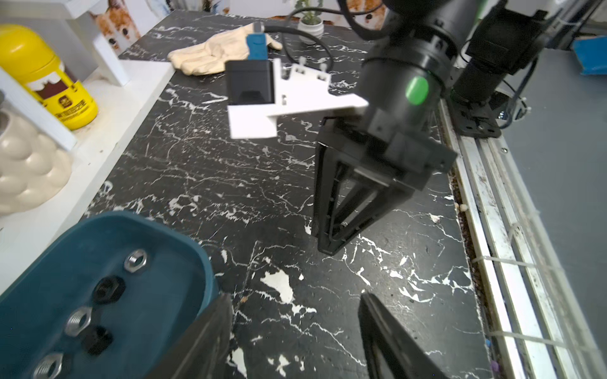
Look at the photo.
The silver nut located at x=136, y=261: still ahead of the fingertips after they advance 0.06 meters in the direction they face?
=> yes
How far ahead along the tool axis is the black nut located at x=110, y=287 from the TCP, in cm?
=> About 9.8 centimeters, forward only.
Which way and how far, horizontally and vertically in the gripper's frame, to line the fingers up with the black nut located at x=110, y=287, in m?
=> The alignment correction needed for the black nut located at x=110, y=287 in the end effector's frame is 0.205 meters to the left and 0.113 meters down.
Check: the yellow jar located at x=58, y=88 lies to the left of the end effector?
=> yes
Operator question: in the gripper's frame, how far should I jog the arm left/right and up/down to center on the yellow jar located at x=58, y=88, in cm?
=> Aligning the claw with the yellow jar located at x=58, y=88 in the gripper frame takes 34.0 centimeters to the left and 6.5 centimeters up.
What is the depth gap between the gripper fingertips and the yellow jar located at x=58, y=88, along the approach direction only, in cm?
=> Around 26.4 centimeters forward.
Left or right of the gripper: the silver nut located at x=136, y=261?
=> Going by the photo, left.
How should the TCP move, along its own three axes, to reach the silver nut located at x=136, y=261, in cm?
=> In the end effector's own frame, reaching the silver nut located at x=136, y=261 takes a move of 19.0 centimeters to the left, 10.2 centimeters down and 12.3 centimeters forward.
